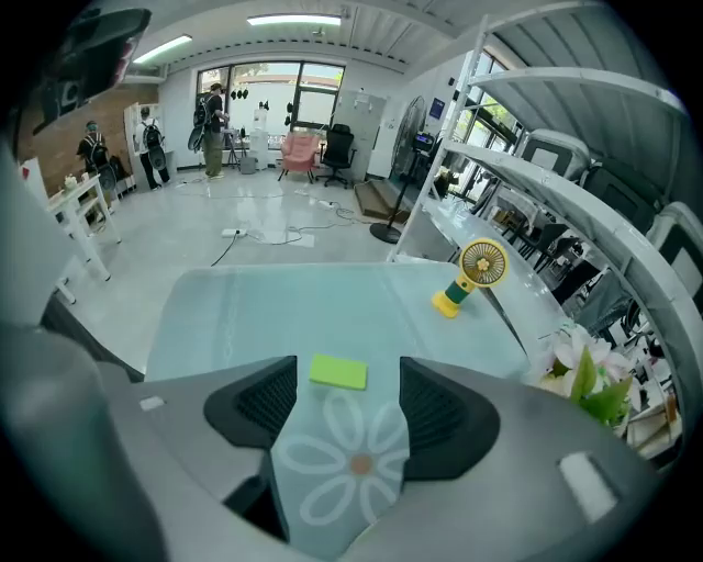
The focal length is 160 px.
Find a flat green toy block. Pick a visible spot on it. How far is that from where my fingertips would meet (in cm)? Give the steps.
Where the fingertips would meet: pixel (339, 354), depth ≈ 10.7 cm
Flat green toy block: pixel (337, 372), depth ≈ 16.5 cm
Forward = object depth - fingertip depth = 16.5 - 10.7 = 5.8 cm
Right of the fingertips ≈ -0.7 cm
Down from the fingertips ≈ 5.2 cm
Straight-line distance = sqrt(forward^2 + right^2 + down^2) = sqrt(5.8^2 + (-0.7)^2 + 5.2^2) = 7.8 cm
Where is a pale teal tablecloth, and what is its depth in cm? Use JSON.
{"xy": [275, 314], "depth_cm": 21.0}
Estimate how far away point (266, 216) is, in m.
1.668
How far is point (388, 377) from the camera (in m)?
0.184
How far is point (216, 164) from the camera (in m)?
2.401
